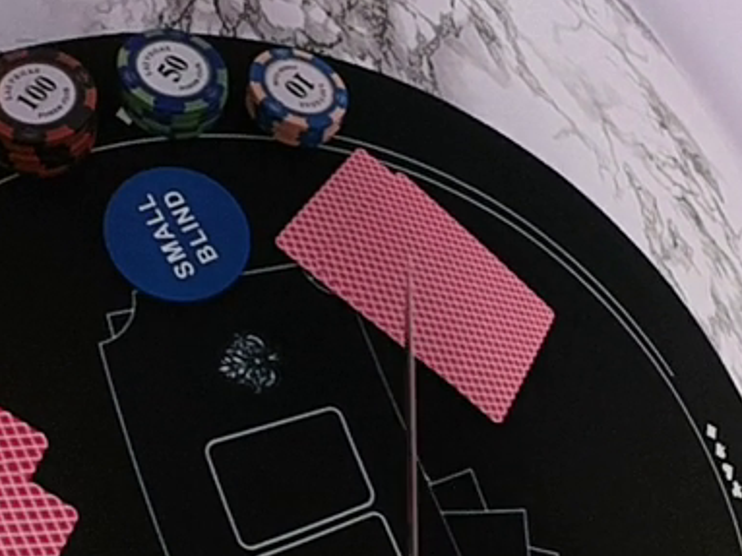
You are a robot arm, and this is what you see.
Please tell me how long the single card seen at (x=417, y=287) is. Roughly 10.6 cm.
